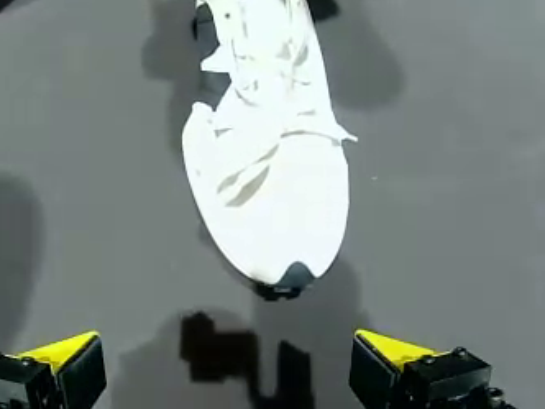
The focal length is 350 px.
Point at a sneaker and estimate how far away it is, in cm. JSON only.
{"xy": [265, 163], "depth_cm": 19.4}
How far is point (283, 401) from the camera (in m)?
0.211
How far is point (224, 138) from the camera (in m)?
0.202
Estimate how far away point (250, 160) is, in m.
0.194
